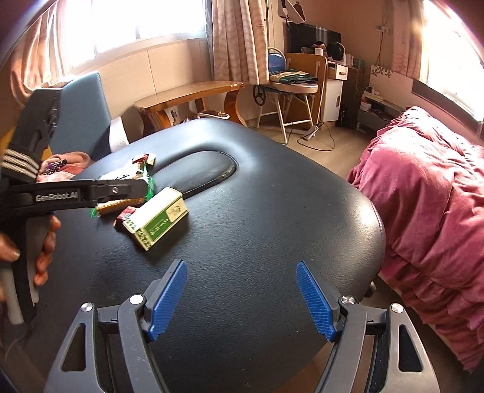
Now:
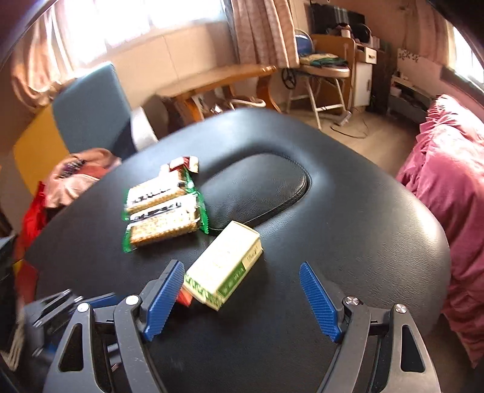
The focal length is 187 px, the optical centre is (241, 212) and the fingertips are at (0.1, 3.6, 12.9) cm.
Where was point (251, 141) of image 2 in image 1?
[200, 142]
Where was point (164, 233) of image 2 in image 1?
[119, 203]
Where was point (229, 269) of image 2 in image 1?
[155, 214]
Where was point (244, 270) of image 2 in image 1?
[169, 221]
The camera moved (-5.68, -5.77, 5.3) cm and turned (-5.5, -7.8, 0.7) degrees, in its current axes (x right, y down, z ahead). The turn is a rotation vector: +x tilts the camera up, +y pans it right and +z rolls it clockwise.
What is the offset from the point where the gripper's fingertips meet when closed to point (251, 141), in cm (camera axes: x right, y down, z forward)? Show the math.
In image 1: (200, 142)
Lens distortion: too large to triangulate
Estimated depth: about 30.7 cm
Right of the camera: about 1.9 cm
Down from the camera: about -12.3 cm
From the fingertips = (right, down, depth) - fingertips = (1.9, -12.3, 30.7) - (0.1, 3.6, 12.9) = (1.8, -15.9, 17.8) cm
Would the fingertips close on that exact spot? no
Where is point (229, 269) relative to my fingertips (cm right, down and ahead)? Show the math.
In image 1: (155, 214)
Lens distortion: small
With the camera's turn undone = (155, 214) rotated by (5.5, 7.8, -0.7) degrees = (184, 197)
Disparity in y = 197 - 269 = -72 px
Pixels from centre = 197 - 212 = -15 px
Depth = (focal length * move down - pixels from centre * move ahead) / disparity = (187 * (-5.77) - (-15) * 5.3) / (-72) = (-1078.99 - (-79.5)) / (-72) = -999.49 / (-72) = 13.9 cm
Right of the camera: about -0.9 cm
Down from the camera: about 4.4 cm
From the fingertips = (right, down, depth) - fingertips = (-0.9, 4.4, 13.9) - (0.1, 3.6, 12.9) = (-1.0, 0.8, 1.0) cm
Would the fingertips close on that exact spot? maybe
